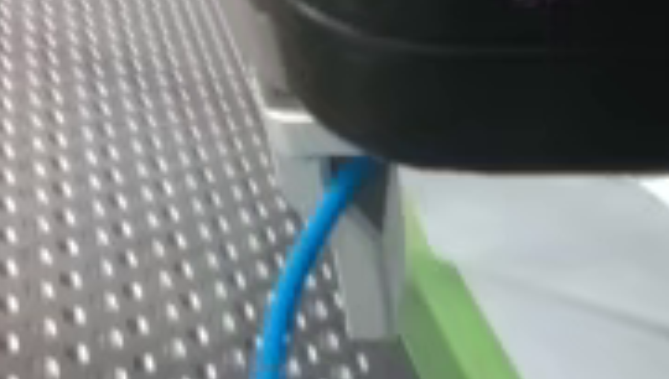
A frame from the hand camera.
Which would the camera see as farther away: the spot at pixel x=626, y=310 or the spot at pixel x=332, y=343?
The spot at pixel x=626, y=310.
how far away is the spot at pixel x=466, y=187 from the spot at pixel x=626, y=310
~11.7 cm.
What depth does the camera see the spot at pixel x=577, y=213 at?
~67.4 cm.
